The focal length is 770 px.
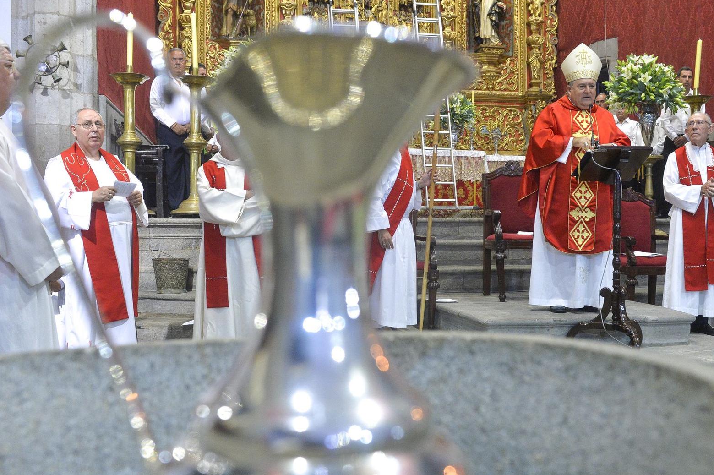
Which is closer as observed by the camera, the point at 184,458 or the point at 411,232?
the point at 184,458

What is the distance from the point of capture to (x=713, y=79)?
8364mm

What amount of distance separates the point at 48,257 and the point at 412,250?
2984mm

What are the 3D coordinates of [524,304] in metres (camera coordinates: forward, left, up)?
(5.74, -1.26, -0.51)

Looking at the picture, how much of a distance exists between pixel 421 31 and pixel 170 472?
10140 mm

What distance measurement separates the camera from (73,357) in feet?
1.63

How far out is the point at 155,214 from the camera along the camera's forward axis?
7.56 metres

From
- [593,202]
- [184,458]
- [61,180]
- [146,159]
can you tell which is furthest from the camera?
[146,159]

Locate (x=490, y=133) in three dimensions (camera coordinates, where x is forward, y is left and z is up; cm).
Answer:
(1020, -178, 138)

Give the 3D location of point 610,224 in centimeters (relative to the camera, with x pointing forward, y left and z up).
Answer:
(514, -172, 9)

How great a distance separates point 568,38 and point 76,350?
35.9ft

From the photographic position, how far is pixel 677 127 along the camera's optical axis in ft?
26.2

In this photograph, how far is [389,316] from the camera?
518cm

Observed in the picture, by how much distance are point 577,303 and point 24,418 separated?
4.97 metres

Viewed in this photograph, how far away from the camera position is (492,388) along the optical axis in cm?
51

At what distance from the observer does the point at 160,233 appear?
20.0 ft

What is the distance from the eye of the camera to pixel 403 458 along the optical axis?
316 millimetres

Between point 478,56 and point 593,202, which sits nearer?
point 593,202

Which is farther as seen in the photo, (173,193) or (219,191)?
(173,193)

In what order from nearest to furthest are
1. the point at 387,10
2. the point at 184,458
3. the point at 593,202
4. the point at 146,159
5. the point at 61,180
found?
the point at 184,458
the point at 61,180
the point at 593,202
the point at 146,159
the point at 387,10

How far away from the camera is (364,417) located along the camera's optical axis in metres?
0.32

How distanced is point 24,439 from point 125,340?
3.88m

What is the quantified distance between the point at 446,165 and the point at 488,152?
7.59 ft
